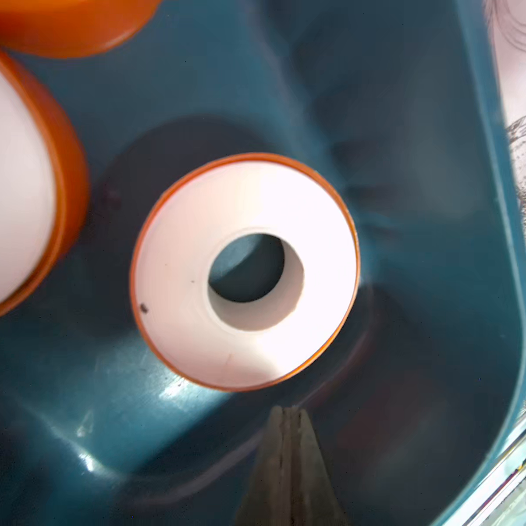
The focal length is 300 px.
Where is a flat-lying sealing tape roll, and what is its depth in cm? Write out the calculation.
Position in the image: (233, 346)
Edges: (191, 379), (299, 163)
Apparent size = sqrt((299 - 191)^2 + (379 - 163)^2) = 241 px
Physical size ≈ 6.7 cm
Depth = focal length * physical size / apparent size = 300 * 6.7 / 241 = 8.3 cm
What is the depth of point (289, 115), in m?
0.105
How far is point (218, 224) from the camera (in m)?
0.079
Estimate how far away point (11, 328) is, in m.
0.094
